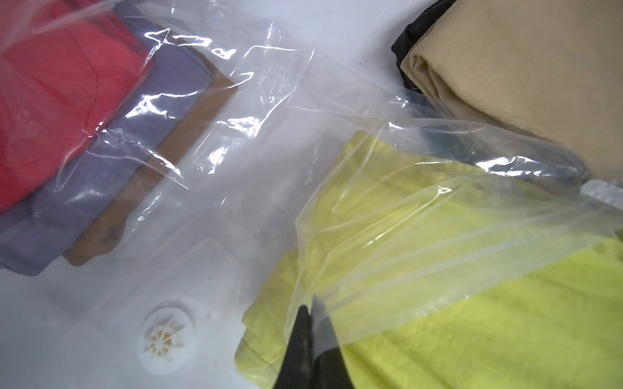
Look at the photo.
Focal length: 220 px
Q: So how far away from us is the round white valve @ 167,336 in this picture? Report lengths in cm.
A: 21.7 centimetres
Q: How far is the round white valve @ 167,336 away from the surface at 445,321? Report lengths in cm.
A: 24.8 centimetres
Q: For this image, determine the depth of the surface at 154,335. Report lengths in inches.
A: 8.6 inches
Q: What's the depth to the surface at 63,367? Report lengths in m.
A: 0.214 metres
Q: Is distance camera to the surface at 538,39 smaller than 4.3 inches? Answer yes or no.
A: No
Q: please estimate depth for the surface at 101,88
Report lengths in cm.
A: 18.1 centimetres
